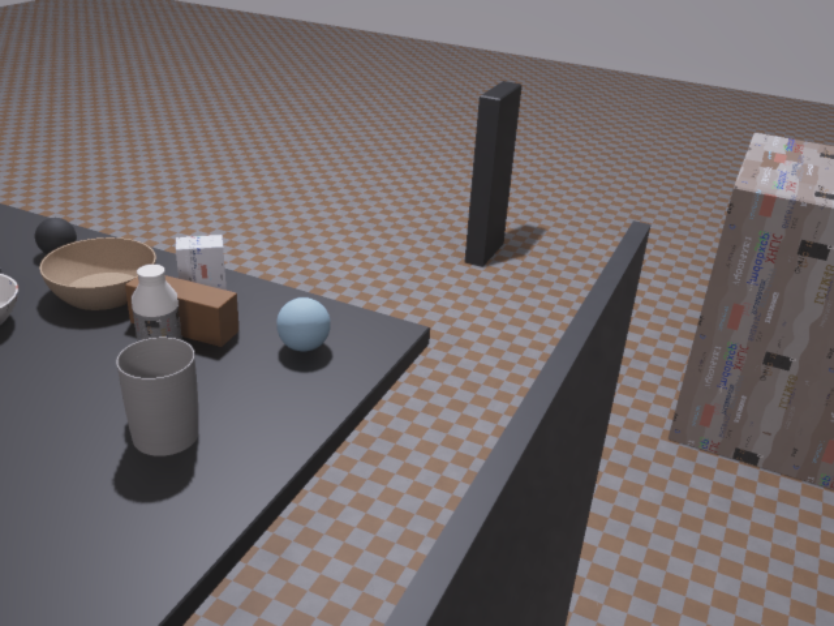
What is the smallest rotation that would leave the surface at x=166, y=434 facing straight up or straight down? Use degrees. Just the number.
87
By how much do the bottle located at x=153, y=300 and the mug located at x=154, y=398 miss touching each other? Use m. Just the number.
0.08
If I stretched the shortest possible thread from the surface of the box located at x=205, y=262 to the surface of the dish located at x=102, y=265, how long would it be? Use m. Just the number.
0.03
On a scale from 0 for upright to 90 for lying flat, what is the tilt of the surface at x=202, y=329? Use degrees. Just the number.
0
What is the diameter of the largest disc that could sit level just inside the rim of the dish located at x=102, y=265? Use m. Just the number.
0.14
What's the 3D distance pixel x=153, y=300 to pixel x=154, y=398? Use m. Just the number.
0.18
